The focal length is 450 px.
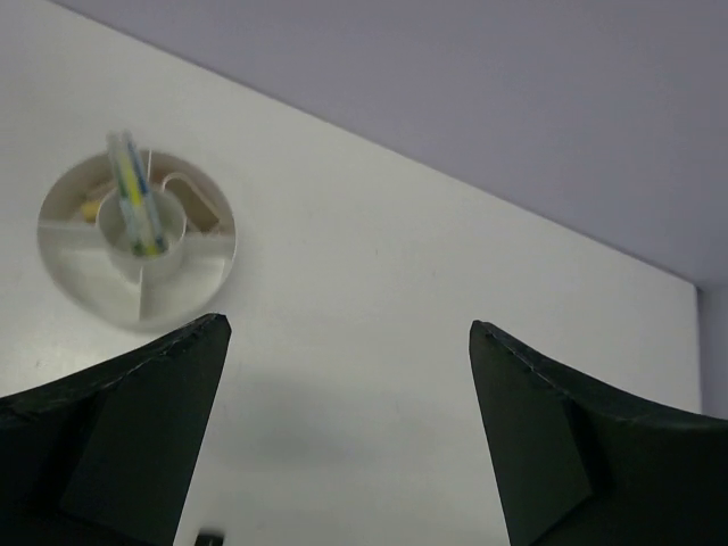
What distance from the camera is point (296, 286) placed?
499mm

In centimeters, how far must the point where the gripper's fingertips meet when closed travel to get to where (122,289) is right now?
31.0

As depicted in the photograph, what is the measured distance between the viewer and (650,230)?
2.143 ft

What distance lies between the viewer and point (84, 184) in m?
0.362

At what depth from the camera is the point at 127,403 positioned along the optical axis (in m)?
0.089

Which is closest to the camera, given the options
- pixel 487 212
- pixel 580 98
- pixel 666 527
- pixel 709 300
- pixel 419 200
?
pixel 666 527

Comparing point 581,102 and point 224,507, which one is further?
point 581,102

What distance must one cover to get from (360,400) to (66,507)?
0.439 meters

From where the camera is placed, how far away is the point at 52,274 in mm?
330

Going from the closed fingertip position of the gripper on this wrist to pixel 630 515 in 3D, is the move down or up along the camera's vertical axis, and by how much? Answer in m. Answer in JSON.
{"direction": "down", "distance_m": 0.017}

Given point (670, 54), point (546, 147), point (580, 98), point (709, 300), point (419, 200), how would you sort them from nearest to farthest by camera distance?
point (670, 54)
point (580, 98)
point (546, 147)
point (419, 200)
point (709, 300)

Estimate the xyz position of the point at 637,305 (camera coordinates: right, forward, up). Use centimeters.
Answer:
(44.2, 71.6, -4.6)

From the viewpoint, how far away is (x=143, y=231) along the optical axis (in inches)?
14.14

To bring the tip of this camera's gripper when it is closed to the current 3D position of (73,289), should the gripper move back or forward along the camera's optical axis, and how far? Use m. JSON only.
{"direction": "forward", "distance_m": 0.205}

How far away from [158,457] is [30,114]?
0.478 m

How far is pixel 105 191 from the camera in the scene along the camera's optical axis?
14.86 inches

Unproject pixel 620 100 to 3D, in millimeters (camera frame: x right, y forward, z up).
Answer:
(258, 446, 178)

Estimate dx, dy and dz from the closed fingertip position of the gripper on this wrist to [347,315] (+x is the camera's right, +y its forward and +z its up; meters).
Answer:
(-0.013, 0.365, -0.027)

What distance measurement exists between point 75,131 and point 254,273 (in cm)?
22.7

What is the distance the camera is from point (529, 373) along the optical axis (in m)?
0.095

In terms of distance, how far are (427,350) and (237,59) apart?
401mm

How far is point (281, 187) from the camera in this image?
52.0 cm

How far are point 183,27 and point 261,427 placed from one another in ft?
1.389

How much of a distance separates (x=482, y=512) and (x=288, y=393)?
0.276 metres

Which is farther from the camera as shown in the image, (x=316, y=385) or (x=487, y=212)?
(x=487, y=212)

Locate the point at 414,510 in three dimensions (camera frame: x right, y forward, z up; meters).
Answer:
(0.056, 0.492, -0.258)
